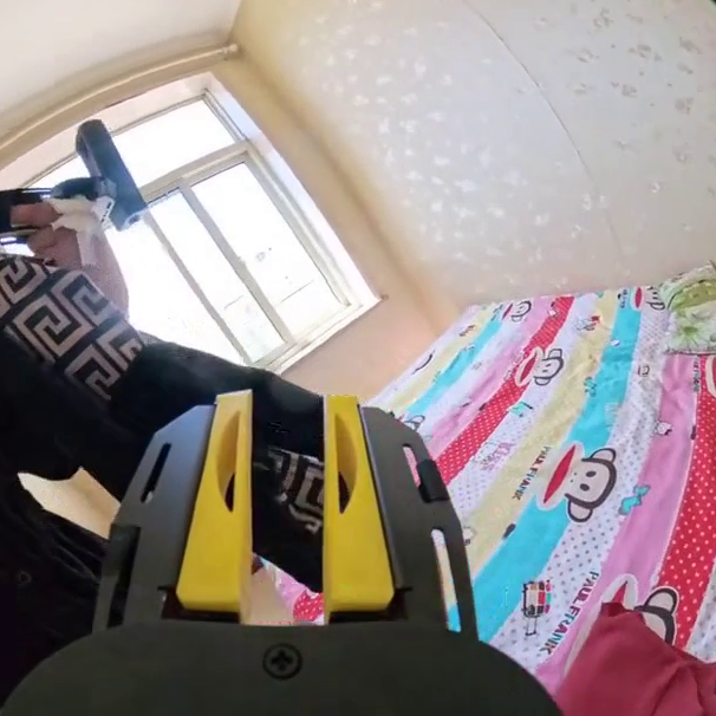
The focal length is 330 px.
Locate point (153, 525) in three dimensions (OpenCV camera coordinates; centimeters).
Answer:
(-4.6, 3.8, 5.9)

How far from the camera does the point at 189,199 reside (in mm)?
1875

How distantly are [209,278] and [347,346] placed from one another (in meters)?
0.956

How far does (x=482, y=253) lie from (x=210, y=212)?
5.454 ft

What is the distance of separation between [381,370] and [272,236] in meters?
1.129

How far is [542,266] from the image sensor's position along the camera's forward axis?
1502 mm

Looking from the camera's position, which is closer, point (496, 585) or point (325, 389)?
point (496, 585)

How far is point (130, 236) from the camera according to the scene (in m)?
1.671

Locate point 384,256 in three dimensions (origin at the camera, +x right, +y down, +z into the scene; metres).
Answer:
(0.189, -0.665, 2.185)

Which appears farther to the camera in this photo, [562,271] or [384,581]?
[562,271]

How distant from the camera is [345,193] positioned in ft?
6.943

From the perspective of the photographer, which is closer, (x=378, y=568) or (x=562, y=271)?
(x=378, y=568)

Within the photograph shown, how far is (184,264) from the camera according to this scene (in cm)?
183.1

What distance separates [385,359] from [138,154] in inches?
86.71

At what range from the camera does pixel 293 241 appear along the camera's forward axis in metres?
2.169

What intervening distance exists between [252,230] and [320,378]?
1081 millimetres

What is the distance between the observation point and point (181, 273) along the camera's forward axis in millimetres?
1807

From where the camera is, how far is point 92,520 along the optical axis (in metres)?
1.184

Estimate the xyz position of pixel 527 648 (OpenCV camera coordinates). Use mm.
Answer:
(326, 464, 398)

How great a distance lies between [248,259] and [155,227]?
642mm

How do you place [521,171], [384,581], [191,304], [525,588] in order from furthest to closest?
[191,304] > [521,171] > [525,588] > [384,581]

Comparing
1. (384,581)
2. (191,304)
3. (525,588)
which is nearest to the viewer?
(384,581)

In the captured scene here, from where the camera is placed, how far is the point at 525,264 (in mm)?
1573
